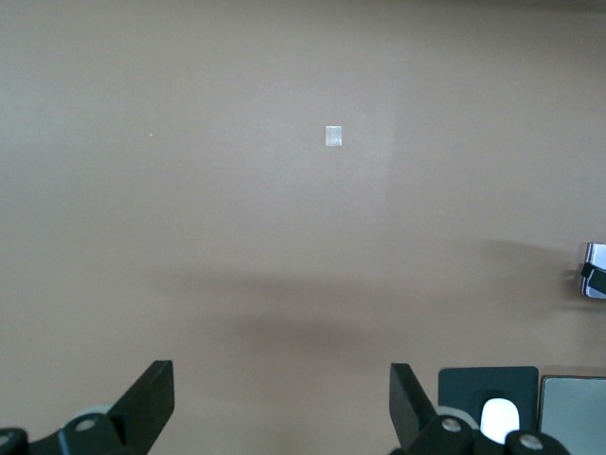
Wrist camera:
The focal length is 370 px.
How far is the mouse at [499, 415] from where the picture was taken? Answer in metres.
0.574 m
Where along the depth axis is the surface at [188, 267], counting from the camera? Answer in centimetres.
57.6 cm
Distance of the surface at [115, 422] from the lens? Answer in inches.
4.5 in
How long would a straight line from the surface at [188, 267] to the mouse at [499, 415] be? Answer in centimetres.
54.2 cm
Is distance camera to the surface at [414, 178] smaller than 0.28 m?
No
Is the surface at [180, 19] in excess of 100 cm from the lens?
No
